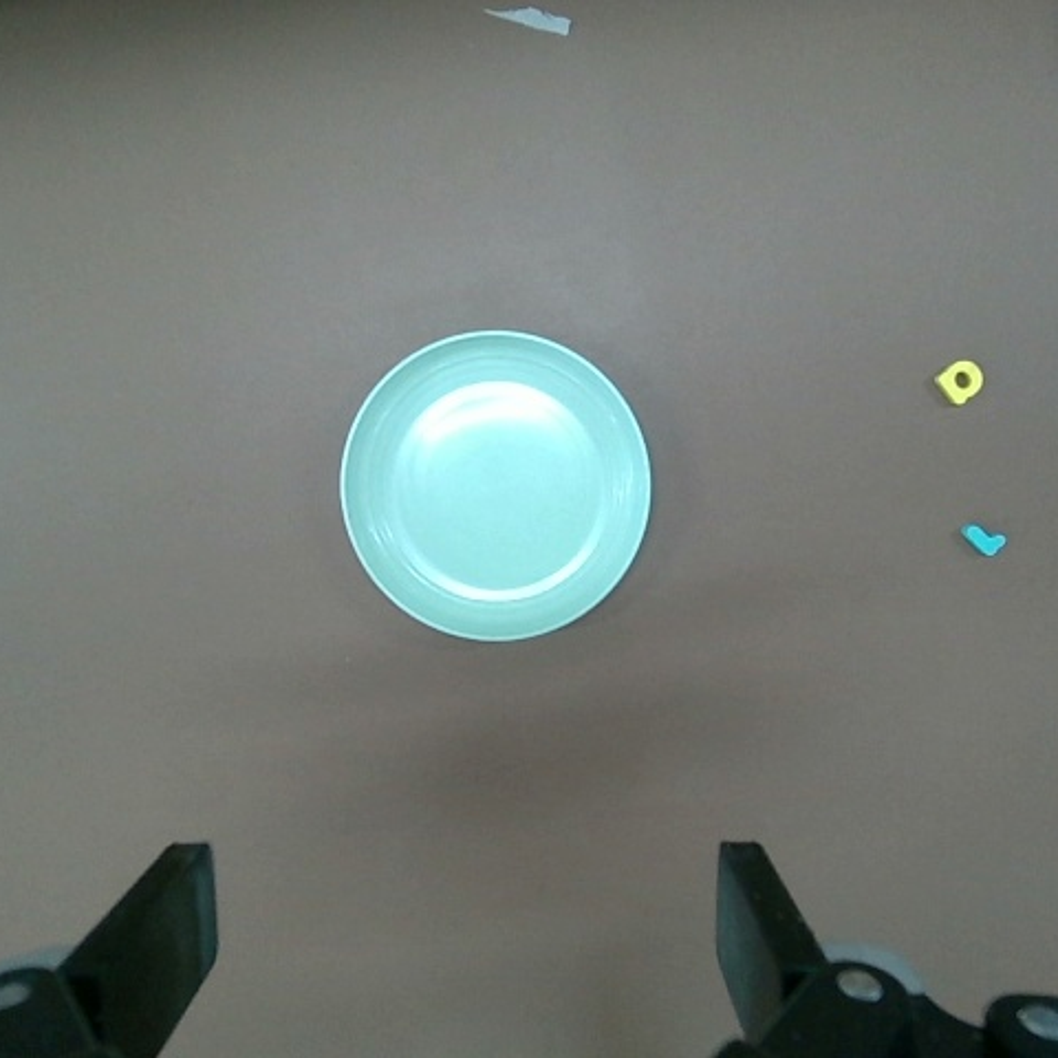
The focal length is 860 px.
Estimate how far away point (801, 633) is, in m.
0.578
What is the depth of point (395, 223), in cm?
55.1
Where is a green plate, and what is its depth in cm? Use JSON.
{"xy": [494, 474], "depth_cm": 55.8}
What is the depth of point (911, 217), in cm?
54.9
